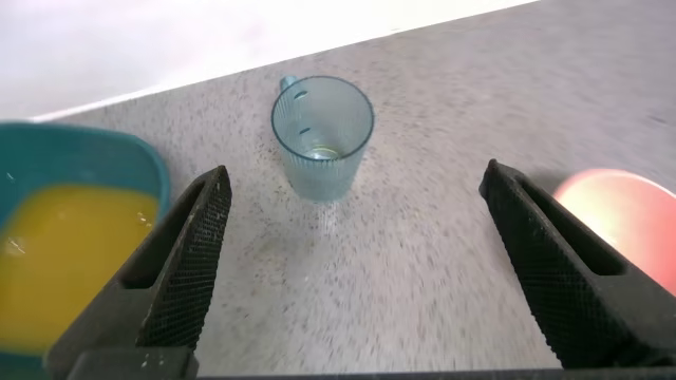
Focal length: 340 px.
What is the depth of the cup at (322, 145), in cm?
34.0
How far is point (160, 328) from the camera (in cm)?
7.1
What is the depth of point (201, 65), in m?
0.417
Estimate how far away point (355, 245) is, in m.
0.352
